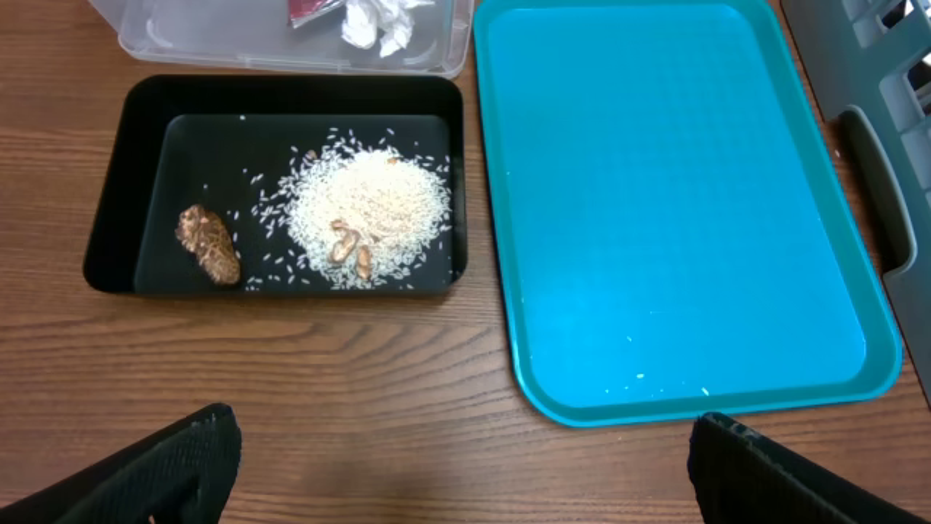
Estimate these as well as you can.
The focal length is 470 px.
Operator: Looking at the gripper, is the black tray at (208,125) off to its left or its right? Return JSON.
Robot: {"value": "left"}
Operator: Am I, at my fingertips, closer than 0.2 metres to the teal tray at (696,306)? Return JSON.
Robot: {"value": false}
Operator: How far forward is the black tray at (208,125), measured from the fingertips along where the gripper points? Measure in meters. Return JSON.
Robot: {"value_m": 0.350}
